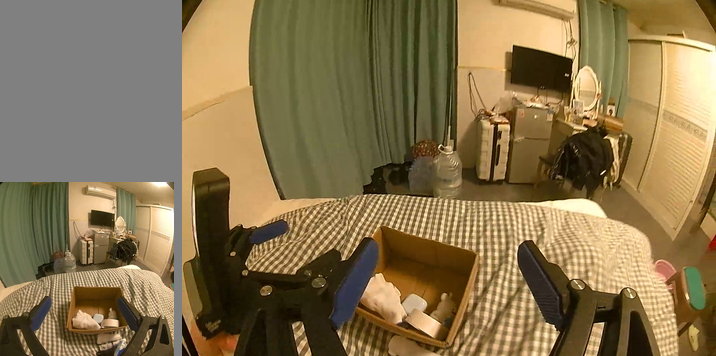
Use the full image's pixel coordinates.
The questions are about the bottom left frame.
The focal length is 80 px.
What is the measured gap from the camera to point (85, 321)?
0.939 ft

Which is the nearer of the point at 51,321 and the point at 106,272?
the point at 51,321

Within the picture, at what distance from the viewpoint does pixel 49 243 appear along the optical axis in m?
1.999

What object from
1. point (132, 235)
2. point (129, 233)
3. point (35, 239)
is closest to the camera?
point (35, 239)

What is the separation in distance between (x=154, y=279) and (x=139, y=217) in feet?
8.769

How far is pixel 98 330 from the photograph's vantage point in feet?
0.700

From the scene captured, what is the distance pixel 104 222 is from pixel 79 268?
145.1 cm

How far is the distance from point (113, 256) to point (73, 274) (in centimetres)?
103.5

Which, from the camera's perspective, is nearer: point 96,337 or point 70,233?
point 96,337

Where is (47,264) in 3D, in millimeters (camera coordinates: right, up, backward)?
(-1119, 146, -2160)

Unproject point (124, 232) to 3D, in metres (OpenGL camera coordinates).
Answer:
(1.184, 1.183, -2.259)

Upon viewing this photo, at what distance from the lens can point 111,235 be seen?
7.202 feet

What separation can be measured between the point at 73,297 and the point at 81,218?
6.942ft

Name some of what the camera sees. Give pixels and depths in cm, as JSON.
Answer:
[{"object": "small white bunny toy", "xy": [112, 314], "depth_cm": 32.2}, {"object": "brown cardboard box", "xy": [82, 293], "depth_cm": 37.9}, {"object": "white cloth", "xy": [85, 320], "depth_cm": 28.6}, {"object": "big bed", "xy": [101, 281], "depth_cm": 52.0}, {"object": "pale blue earbud case", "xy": [98, 318], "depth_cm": 32.5}]

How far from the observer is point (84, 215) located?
185.5 centimetres

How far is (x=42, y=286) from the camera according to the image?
431 millimetres

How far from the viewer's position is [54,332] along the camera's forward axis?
0.241 m

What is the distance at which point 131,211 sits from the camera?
6.667ft
